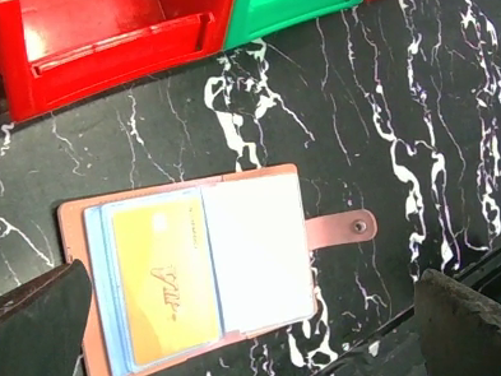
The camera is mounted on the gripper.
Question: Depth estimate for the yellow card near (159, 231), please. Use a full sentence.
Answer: Looking through the camera, the yellow card near (159, 231) is about 30.7 cm away.

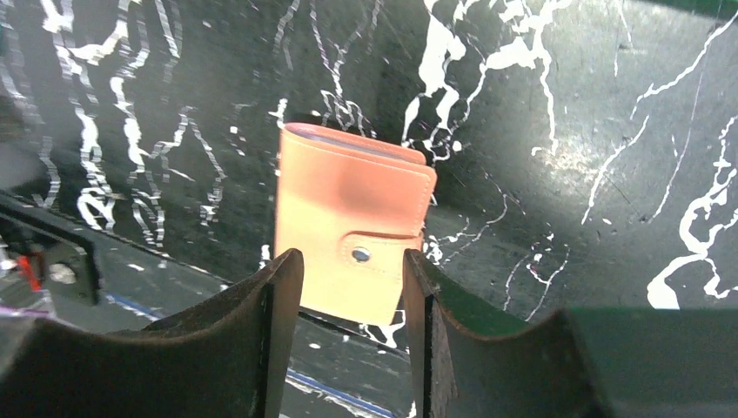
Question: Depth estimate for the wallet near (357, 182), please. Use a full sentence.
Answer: Looking through the camera, the wallet near (357, 182) is about 18.2 cm away.

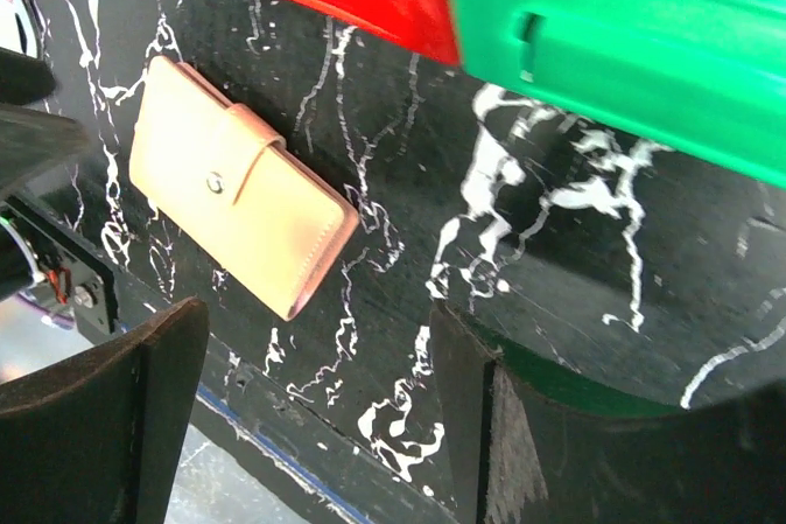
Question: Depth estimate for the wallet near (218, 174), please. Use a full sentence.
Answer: Looking through the camera, the wallet near (218, 174) is about 20.6 cm away.

